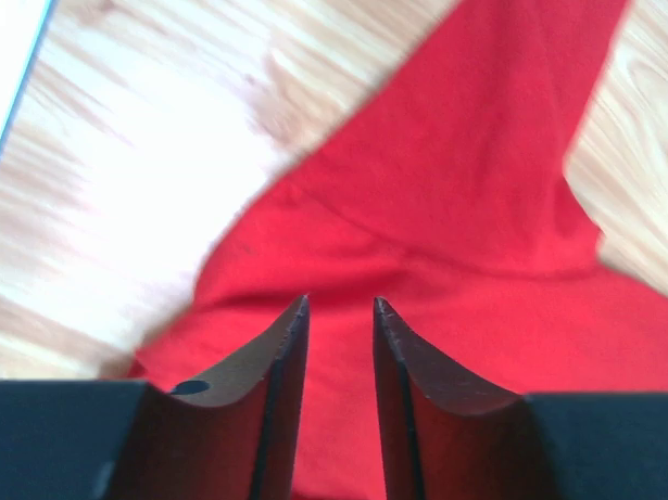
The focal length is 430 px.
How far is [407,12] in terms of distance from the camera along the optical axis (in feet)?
0.672

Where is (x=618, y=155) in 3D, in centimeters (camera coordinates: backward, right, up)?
(-24.5, 16.8, 5.6)

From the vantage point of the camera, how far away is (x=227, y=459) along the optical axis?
52 millimetres

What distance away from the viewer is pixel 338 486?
0.307 m

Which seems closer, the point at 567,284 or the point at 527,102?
the point at 527,102

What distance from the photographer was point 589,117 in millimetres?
235

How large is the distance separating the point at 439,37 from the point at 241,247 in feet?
0.493

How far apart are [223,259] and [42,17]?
137mm

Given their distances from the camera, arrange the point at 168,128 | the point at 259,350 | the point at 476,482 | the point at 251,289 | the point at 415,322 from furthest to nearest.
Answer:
the point at 415,322 → the point at 251,289 → the point at 168,128 → the point at 259,350 → the point at 476,482

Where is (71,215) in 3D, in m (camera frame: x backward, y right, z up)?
(-0.223, -0.137, 0.018)

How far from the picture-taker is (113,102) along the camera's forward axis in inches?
8.07

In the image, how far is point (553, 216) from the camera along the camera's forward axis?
24.5 cm

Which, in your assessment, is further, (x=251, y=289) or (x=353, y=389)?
(x=353, y=389)

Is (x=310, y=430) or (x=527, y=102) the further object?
(x=310, y=430)

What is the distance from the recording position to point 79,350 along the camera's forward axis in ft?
0.831

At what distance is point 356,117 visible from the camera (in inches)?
8.68

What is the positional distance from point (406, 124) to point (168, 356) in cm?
19.3

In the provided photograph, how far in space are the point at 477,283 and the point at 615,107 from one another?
4.95 inches

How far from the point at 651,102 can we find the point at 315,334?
237mm

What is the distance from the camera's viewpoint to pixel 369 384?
11.12 inches

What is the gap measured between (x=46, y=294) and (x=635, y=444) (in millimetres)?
277

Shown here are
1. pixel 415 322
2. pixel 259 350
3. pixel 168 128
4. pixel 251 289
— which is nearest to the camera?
pixel 259 350

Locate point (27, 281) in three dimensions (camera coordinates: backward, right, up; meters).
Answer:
(-0.234, -0.168, -0.017)
